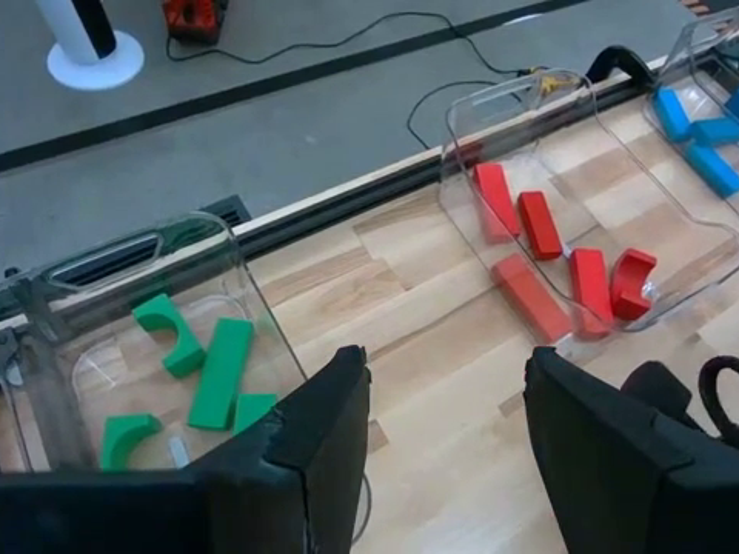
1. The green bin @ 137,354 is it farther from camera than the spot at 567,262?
no
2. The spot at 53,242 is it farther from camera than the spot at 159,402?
yes
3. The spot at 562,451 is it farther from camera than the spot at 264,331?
no
